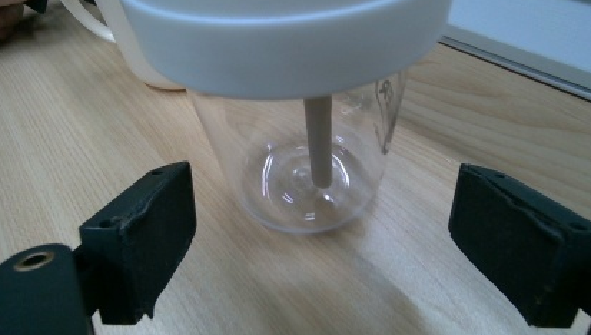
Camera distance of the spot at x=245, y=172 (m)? 0.165 meters
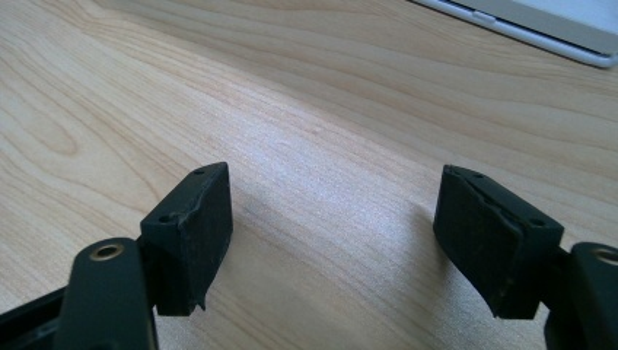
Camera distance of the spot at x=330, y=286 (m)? 0.096 meters
